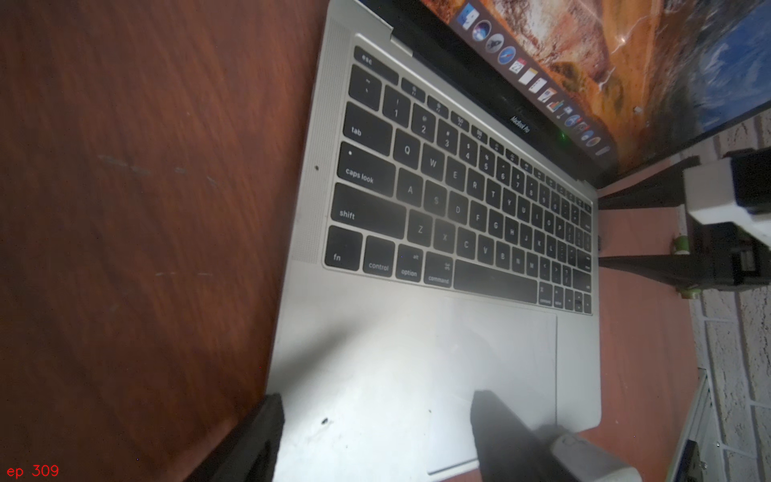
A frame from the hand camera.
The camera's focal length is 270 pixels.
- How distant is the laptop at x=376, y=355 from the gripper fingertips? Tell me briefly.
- Straight-line range from the fingertips to the laptop at x=376, y=355: 0.032m.
